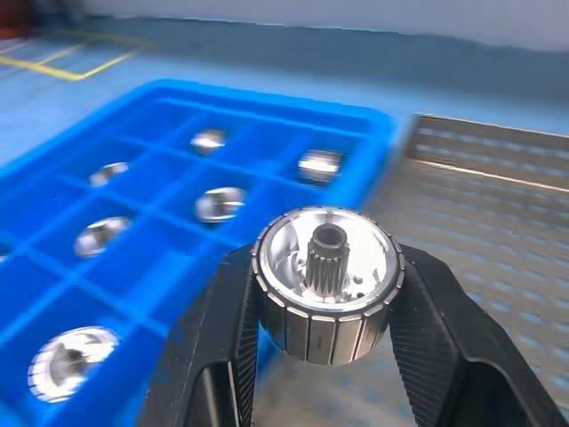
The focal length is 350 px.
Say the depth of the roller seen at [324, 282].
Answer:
77 mm
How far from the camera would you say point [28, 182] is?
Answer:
269 mm
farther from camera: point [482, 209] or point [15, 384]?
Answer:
Point [482, 209]
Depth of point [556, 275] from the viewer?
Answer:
230 mm
